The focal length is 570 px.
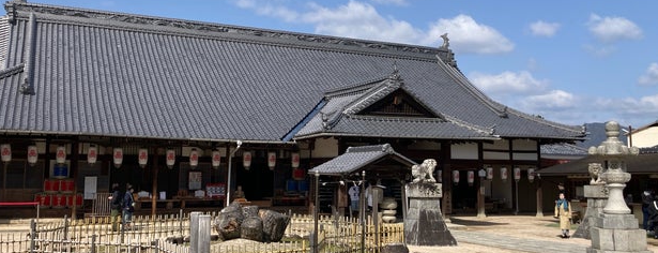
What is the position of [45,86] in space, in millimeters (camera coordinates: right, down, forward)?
(-11558, -1636, 22800)

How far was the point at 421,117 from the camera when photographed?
2532 centimetres

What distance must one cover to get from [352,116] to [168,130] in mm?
7474

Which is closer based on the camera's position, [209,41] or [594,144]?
[209,41]

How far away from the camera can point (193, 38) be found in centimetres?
3069

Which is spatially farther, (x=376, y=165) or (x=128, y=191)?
(x=128, y=191)

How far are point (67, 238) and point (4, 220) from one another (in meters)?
7.72

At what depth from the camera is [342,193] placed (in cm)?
2209

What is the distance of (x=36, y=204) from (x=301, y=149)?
1091cm

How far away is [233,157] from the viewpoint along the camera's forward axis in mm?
24363

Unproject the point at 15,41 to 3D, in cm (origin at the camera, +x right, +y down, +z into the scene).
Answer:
(-1417, -385, 2524)

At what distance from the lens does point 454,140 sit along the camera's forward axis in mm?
25393

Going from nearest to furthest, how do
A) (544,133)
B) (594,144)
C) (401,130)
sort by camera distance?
(401,130) → (544,133) → (594,144)

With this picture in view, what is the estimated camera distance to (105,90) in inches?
946

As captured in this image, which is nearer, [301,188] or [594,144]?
[301,188]

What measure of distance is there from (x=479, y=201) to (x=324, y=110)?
8.98 metres

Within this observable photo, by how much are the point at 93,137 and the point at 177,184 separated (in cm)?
431

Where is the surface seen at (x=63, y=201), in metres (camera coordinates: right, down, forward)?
(-10.27, 2.88, 21.66)

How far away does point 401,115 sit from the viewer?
25007 mm

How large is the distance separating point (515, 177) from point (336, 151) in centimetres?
1066

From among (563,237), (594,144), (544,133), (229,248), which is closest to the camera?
(229,248)

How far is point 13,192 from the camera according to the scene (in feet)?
69.6

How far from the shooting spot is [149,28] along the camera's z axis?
97.6ft
